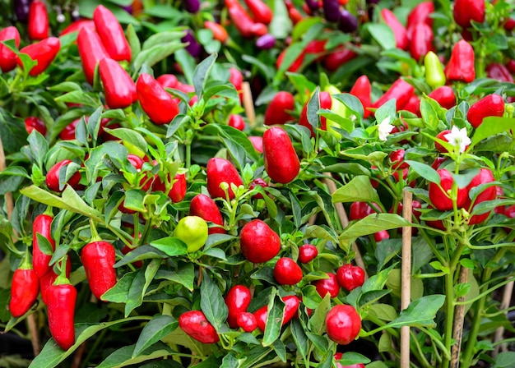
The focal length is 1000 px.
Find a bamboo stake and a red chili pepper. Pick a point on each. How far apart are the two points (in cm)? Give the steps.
Bamboo stake: pixel (345, 222), depth ~ 78.2 cm
Red chili pepper: pixel (62, 311), depth ~ 69.8 cm
Gap across the image ~ 21.3 cm
Depth gap = 78.2 - 69.8 = 8.4 cm
Straight-line distance = sqrt(gap across the image**2 + depth gap**2) = sqrt(21.3**2 + 8.4**2) = 22.9 cm
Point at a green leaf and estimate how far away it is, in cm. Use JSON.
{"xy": [212, 302], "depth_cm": 67.4}
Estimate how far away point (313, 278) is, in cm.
69.7
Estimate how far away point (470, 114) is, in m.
0.704
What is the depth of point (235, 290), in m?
0.681
